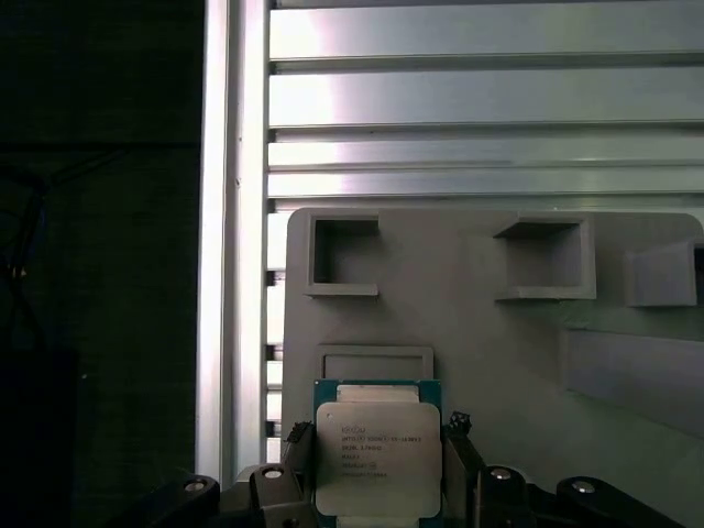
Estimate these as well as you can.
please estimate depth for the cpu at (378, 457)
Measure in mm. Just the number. 147
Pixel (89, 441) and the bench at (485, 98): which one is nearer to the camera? bench at (485, 98)
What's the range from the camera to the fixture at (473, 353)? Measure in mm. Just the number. 223
